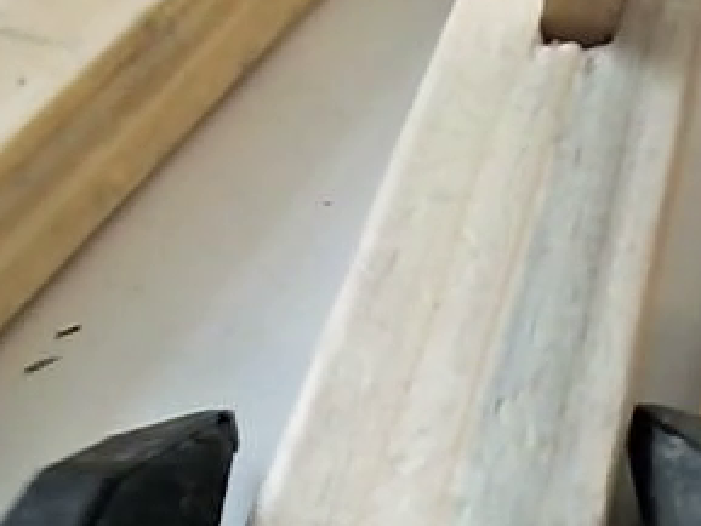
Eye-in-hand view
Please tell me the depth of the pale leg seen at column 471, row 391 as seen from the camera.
3.5 in.
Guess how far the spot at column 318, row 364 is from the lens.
3.8 in.
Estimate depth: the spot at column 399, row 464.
3.4 in.
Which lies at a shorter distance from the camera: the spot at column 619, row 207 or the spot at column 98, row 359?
The spot at column 619, row 207.
